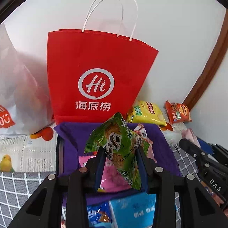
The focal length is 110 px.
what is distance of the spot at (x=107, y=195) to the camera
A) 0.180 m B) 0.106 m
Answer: A
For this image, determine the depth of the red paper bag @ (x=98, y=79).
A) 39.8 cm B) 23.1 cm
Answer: B
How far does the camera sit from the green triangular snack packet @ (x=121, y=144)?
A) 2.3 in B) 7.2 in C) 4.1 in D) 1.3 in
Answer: C
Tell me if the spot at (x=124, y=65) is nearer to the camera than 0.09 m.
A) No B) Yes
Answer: A
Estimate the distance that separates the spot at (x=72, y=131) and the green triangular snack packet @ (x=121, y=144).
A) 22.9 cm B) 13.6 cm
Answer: A
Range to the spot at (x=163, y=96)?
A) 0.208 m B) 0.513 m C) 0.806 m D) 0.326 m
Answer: B
